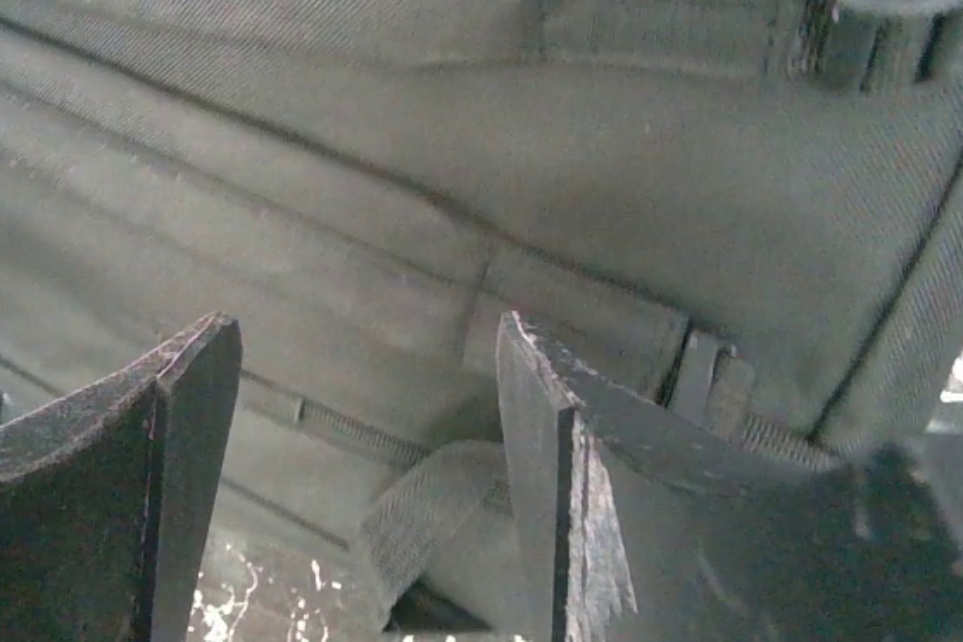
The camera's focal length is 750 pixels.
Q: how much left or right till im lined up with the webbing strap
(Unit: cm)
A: Right by 1.6 cm.
